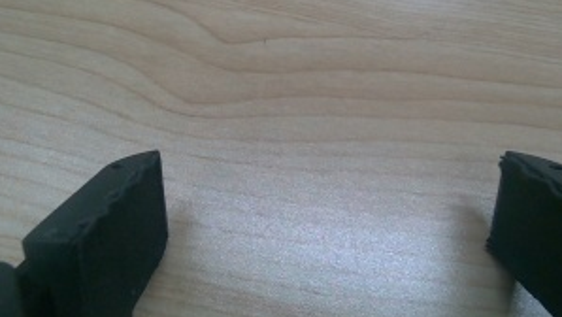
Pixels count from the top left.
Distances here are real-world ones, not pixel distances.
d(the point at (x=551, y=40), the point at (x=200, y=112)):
11.5 cm.
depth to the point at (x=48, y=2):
14.3 cm.
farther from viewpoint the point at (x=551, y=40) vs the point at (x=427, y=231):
The point at (x=551, y=40).
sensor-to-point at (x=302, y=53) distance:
13.0 cm.
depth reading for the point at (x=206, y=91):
12.4 cm.
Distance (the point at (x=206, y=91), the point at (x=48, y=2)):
7.1 cm.
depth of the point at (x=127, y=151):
11.5 cm.
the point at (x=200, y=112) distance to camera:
12.1 cm.
